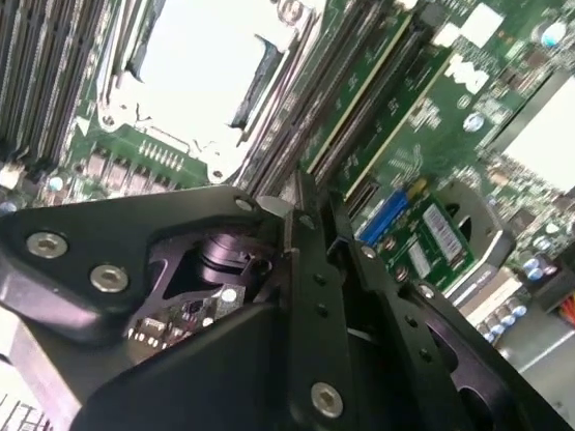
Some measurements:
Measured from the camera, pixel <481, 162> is 20.3 centimeters away.
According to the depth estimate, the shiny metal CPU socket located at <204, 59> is 17.0 centimeters from the camera.
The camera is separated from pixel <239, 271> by 11.5 centimeters.
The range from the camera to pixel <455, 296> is 15.7 centimeters.
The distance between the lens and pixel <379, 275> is 12.2 centimeters.
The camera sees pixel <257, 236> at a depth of 11.6 centimeters.
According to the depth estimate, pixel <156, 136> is 19.2 centimeters from the camera.
